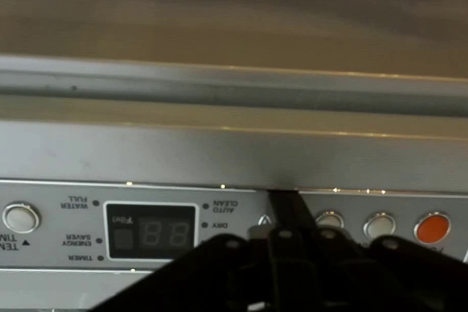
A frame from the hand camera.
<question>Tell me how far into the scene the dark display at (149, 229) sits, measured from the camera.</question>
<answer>about 17.4cm</answer>
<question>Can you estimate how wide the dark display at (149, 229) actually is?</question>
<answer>about 3.9cm</answer>
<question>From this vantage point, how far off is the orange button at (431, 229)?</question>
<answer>about 18.2cm</answer>
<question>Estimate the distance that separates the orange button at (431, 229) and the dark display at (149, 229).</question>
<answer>about 13.6cm</answer>
